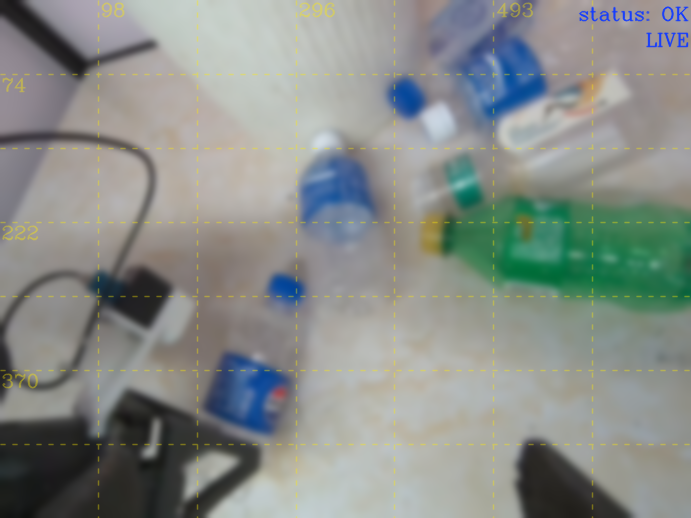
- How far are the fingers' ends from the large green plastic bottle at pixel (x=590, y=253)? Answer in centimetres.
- 21.0 centimetres
